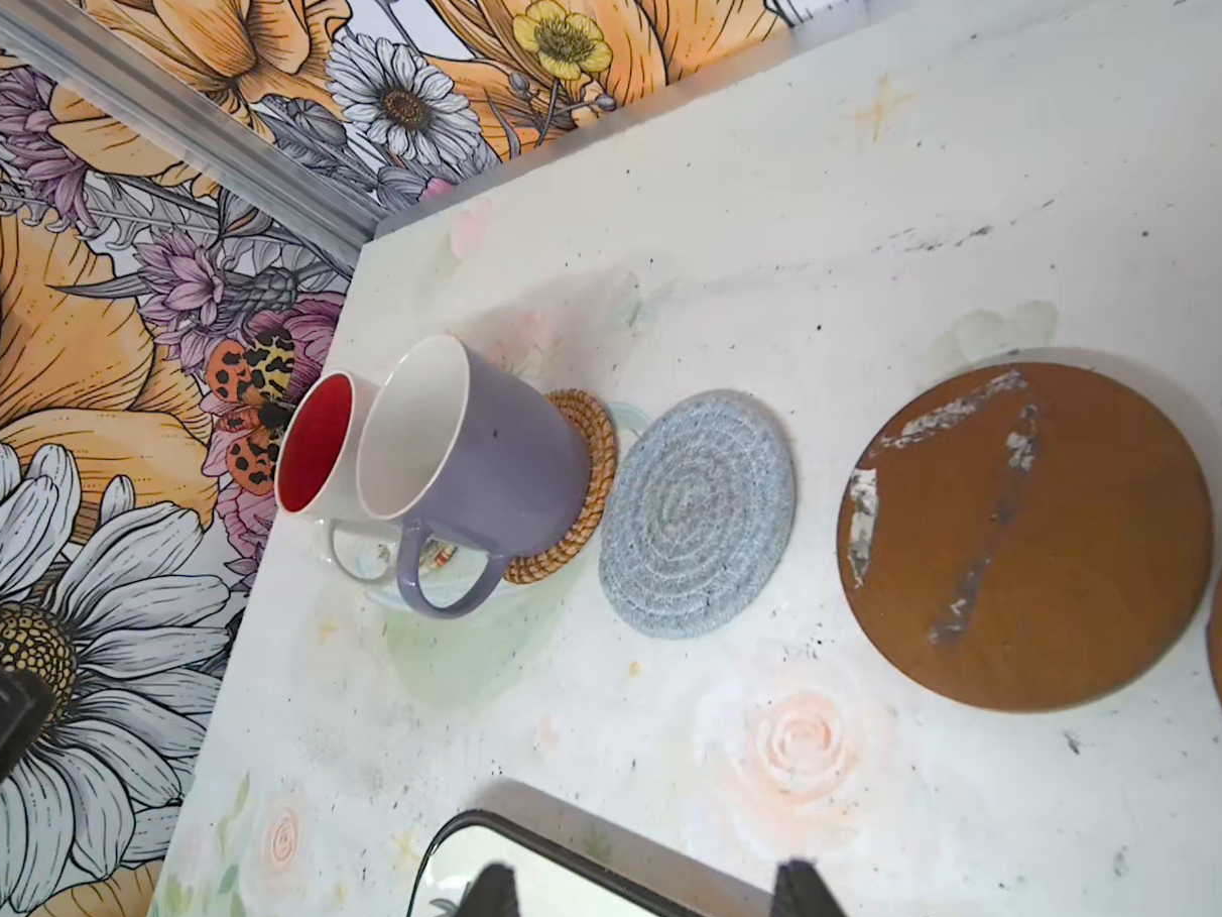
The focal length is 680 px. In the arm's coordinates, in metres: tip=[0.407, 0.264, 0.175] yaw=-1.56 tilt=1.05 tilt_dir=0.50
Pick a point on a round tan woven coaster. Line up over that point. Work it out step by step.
Round tan woven coaster: at (584, 411)
Going straight down, the gripper lands at: (963, 854)
Error right in the picture: about -0.162 m
Error up in the picture: about 0.207 m
Picture right, in the arm's axes = (cos(yaw), sin(yaw)) = (cos(-1.56), sin(-1.56)) = (0.011, -1.000)
Picture up, in the arm's axes = (-sin(yaw), cos(yaw)) = (1.000, 0.011)
Move = error right * picture right + error up * picture up = -0.162 * (0.011, -1.000) + 0.207 * (1.000, 0.011) = (0.205, 0.164) m
Goal = tip + move = (0.407, 0.264) + (0.205, 0.164) = (0.612, 0.428) m
Distance to move = sqrt(0.205^2 + 0.164^2) = 0.263 m
Already lined up (within 0.02 m)? 0.263 >= 0.02, so no
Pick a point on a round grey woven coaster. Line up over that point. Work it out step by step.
Round grey woven coaster: at (698, 520)
Going straight down, the gripper lands at: (963, 854)
Error right in the picture: about -0.089 m
Error up in the picture: about 0.126 m
Picture right, in the arm's axes = (cos(yaw), sin(yaw)) = (cos(-1.56), sin(-1.56)) = (0.011, -1.000)
Picture up, in the arm's axes = (-sin(yaw), cos(yaw)) = (1.000, 0.011)
Move = error right * picture right + error up * picture up = -0.089 * (0.011, -1.000) + 0.126 * (1.000, 0.011) = (0.125, 0.090) m
Goal = tip + move = (0.407, 0.264) + (0.125, 0.090) = (0.532, 0.354) m
Distance to move = sqrt(0.125^2 + 0.090^2) = 0.154 m
Already lined up (within 0.02 m)? 0.154 >= 0.02, so no
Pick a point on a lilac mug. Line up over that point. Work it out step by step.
Lilac mug: at (470, 453)
Going straight down, the gripper lands at: (963, 854)
Error right in the picture: about -0.153 m
Error up in the picture: about 0.148 m
Picture right, in the arm's axes = (cos(yaw), sin(yaw)) = (cos(-1.56), sin(-1.56)) = (0.011, -1.000)
Picture up, in the arm's axes = (-sin(yaw), cos(yaw)) = (1.000, 0.011)
Move = error right * picture right + error up * picture up = -0.153 * (0.011, -1.000) + 0.148 * (1.000, 0.011) = (0.146, 0.155) m
Goal = tip + move = (0.407, 0.264) + (0.146, 0.155) = (0.553, 0.419) m
Distance to move = sqrt(0.146^2 + 0.155^2) = 0.213 m
Already lined up (within 0.02 m)? 0.213 >= 0.02, so no
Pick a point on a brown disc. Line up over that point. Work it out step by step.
Brown disc: at (1020, 570)
Going straight down, the gripper lands at: (963, 854)
Error right in the picture: about 0.035 m
Error up in the picture: about 0.077 m
Picture right, in the arm's axes = (cos(yaw), sin(yaw)) = (cos(-1.56), sin(-1.56)) = (0.011, -1.000)
Picture up, in the arm's axes = (-sin(yaw), cos(yaw)) = (1.000, 0.011)
Move = error right * picture right + error up * picture up = 0.035 * (0.011, -1.000) + 0.077 * (1.000, 0.011) = (0.077, -0.034) m
Goal = tip + move = (0.407, 0.264) + (0.077, -0.034) = (0.484, 0.230) m
Distance to move = sqrt(0.077^2 + (-0.034)^2) = 0.084 m
Already lined up (within 0.02 m)? 0.084 >= 0.02, so no
